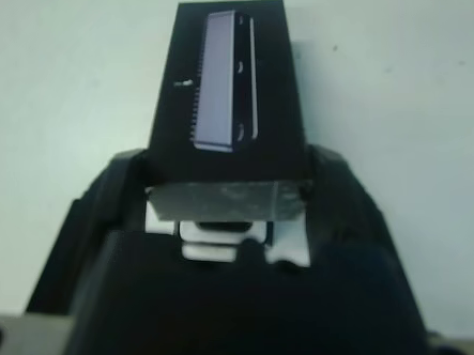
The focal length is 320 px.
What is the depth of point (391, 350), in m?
0.045
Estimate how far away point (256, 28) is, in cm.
14.1
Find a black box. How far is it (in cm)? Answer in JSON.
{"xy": [228, 152], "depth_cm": 10.5}
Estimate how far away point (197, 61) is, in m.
0.132
